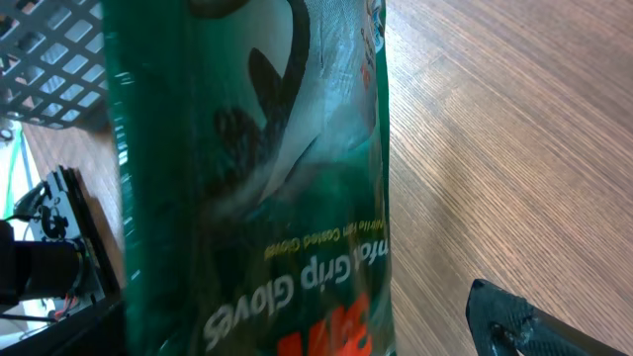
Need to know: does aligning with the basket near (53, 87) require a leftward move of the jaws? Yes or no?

Yes

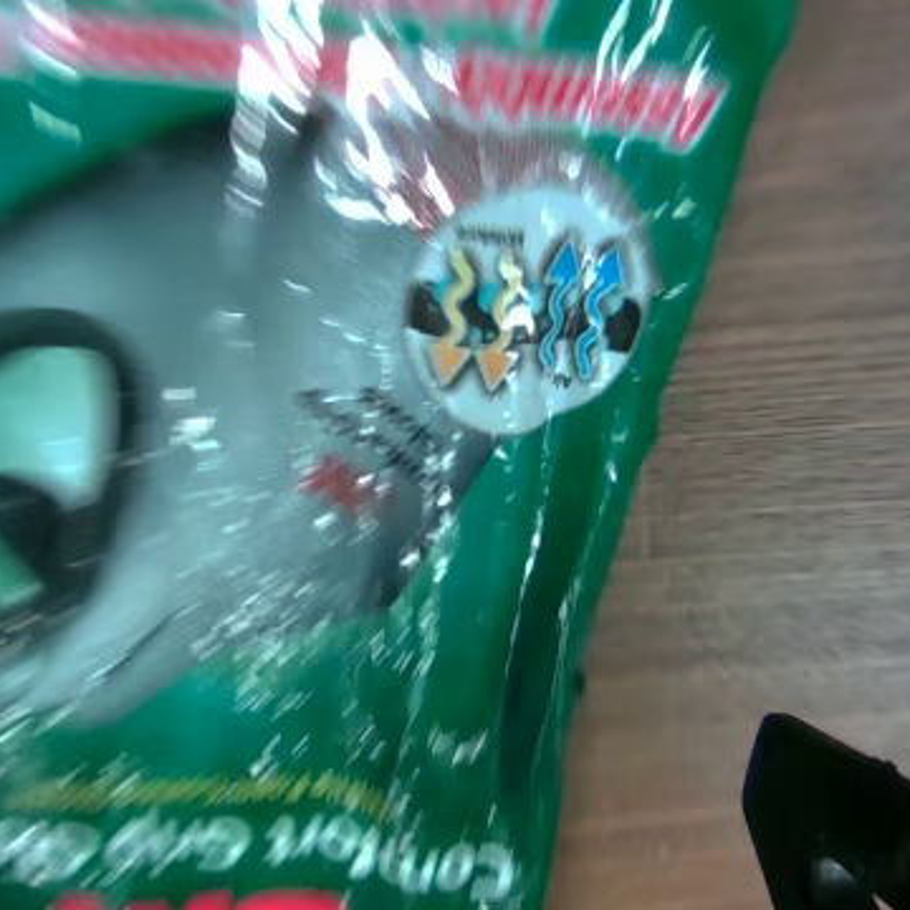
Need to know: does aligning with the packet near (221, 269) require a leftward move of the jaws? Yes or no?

Yes

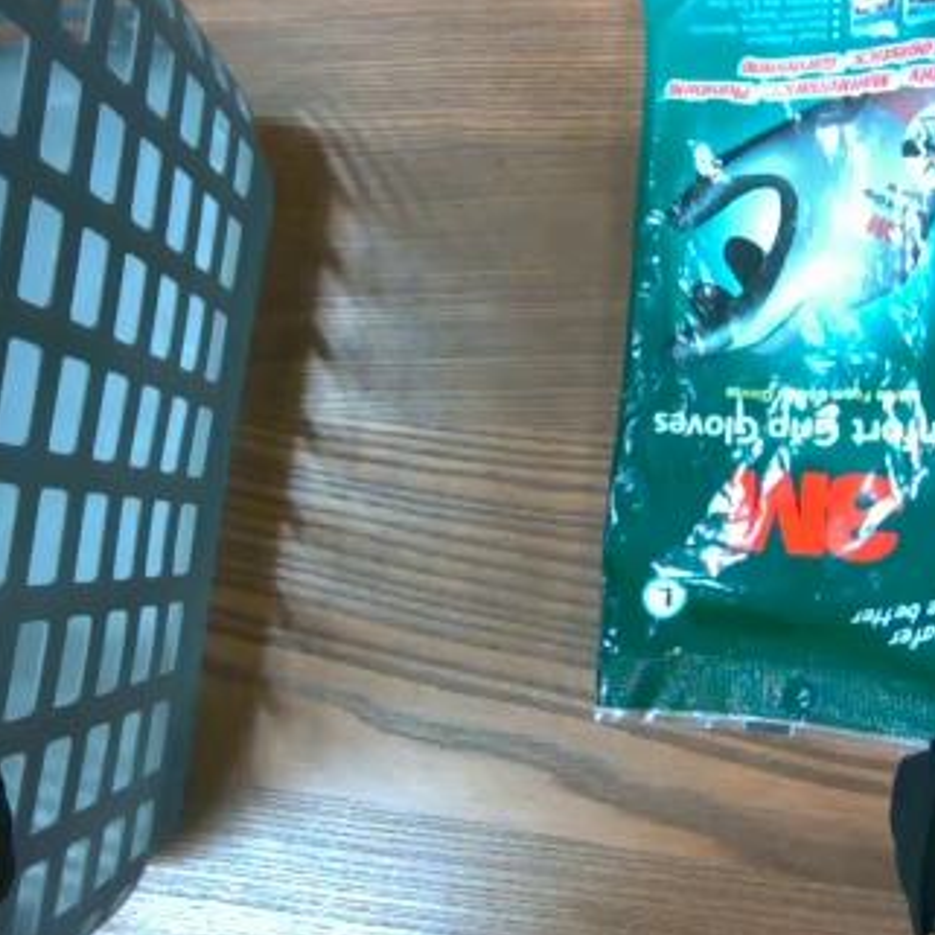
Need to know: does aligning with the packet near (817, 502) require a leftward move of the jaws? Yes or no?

No

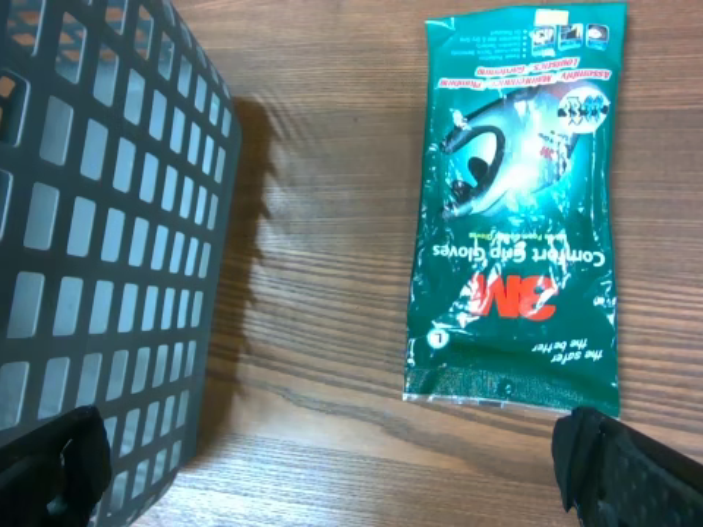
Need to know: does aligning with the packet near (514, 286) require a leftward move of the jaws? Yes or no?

No

